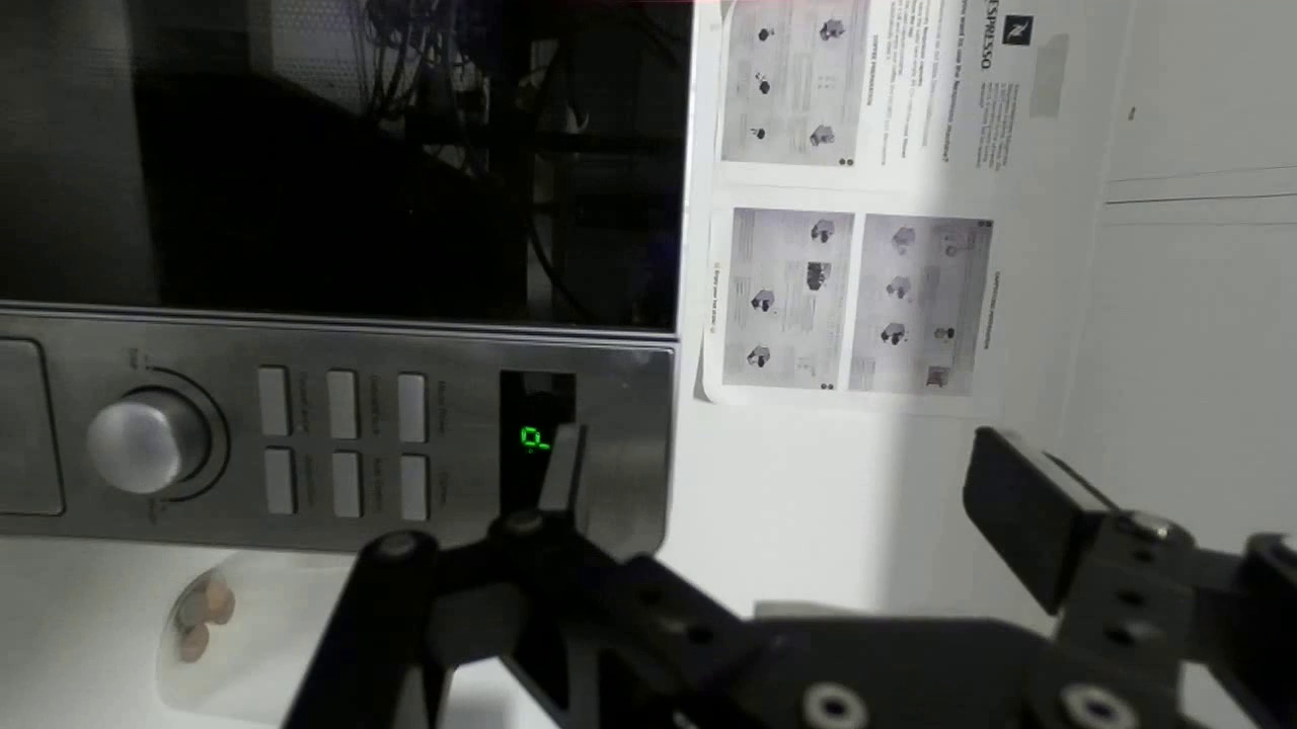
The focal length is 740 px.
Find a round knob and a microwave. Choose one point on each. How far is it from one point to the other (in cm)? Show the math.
Round knob: at (150, 438), depth ~ 22.8 cm
Microwave: at (345, 195), depth ~ 22.3 cm
Difference across the image ~ 9.6 cm
Depth difference = 22.8 - 22.3 = 0.5 cm
Distance = sqrt(difference across the image**2 + depth difference**2) = sqrt(9.6**2 + 0.5**2) = 9.6 cm
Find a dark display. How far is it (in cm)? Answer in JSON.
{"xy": [538, 393], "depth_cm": 23.4}
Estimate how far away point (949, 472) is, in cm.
74.2
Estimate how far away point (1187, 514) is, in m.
0.577
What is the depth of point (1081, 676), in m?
0.081
